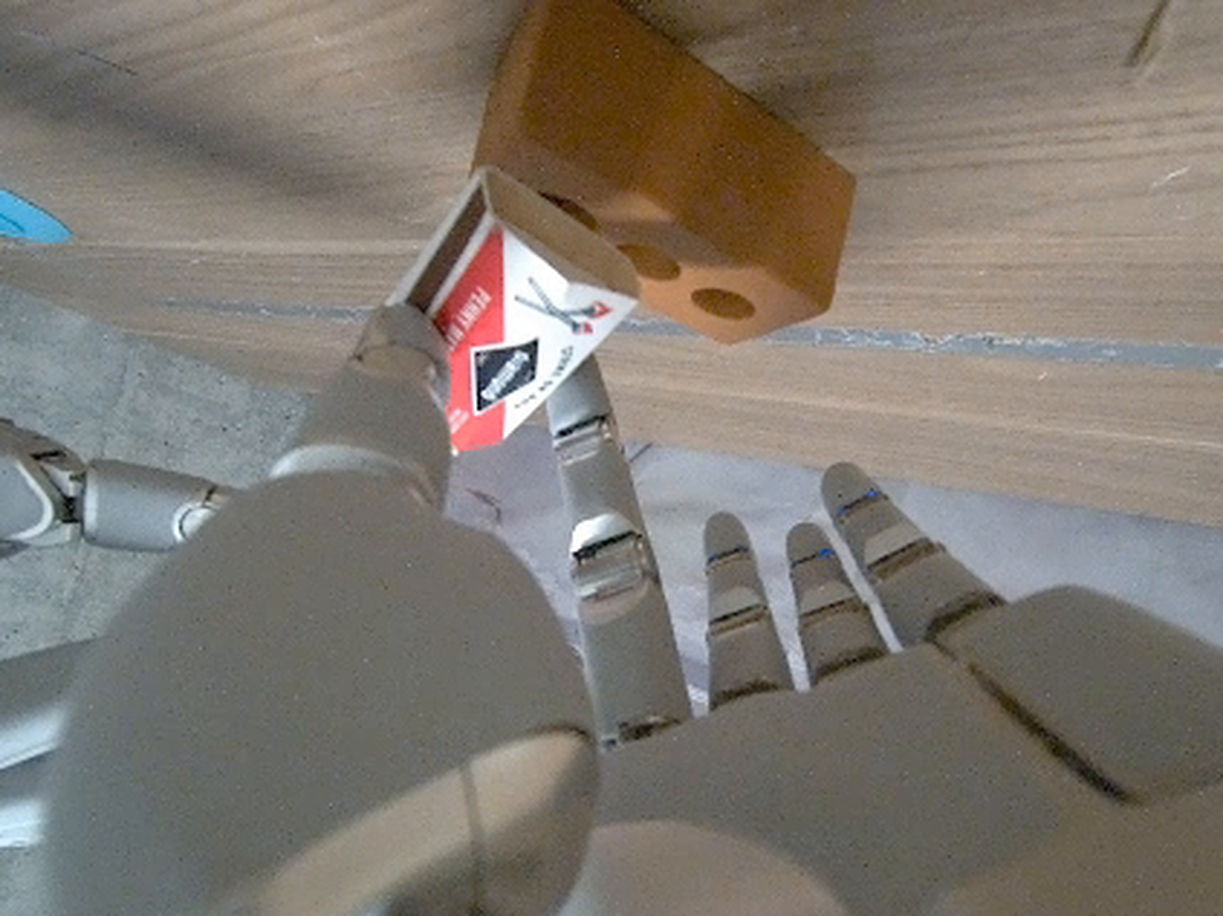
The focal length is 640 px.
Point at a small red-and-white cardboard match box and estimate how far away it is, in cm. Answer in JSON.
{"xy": [521, 284], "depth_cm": 11.5}
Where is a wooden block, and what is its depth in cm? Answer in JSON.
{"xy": [623, 128], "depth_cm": 15.5}
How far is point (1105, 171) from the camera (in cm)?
16.7
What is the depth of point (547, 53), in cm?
14.5
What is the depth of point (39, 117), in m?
0.280
